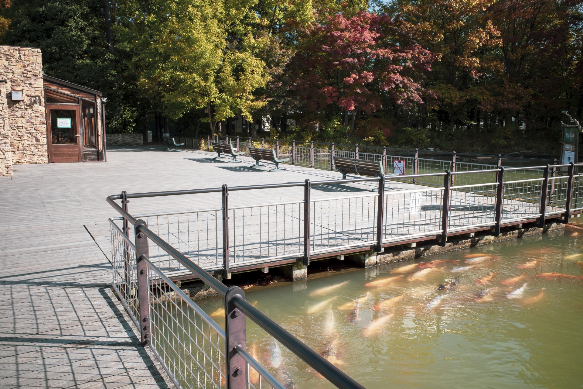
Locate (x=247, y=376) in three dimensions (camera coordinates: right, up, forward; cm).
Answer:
(-22, -89, 224)

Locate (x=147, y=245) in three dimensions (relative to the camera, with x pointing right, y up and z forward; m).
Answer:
(-1.25, -0.44, 3.99)

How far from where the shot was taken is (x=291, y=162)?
71.3 feet

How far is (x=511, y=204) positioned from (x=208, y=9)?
2313cm

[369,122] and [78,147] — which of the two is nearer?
[78,147]

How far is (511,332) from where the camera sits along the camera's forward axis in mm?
5898

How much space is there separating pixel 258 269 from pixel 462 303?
3.08 m

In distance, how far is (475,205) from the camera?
36.2 ft

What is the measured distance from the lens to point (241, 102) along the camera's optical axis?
2923 cm

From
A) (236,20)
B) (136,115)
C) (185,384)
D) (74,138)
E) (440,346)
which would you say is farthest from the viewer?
(136,115)

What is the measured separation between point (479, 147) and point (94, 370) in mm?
34864

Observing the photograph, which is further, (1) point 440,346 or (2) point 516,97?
(2) point 516,97

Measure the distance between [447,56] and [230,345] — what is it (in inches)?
1435

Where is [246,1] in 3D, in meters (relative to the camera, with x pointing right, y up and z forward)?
(-3.00, 12.91, 30.69)

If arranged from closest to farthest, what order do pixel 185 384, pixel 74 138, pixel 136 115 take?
pixel 185 384 < pixel 74 138 < pixel 136 115

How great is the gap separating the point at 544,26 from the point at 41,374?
39521mm

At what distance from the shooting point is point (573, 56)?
3366cm

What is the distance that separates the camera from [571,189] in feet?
35.3

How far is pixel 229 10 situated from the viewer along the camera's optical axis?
30.6 m

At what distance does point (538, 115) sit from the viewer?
35.6 meters

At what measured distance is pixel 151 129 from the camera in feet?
149

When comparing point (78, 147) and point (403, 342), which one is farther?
point (78, 147)

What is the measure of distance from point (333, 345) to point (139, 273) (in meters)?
2.53
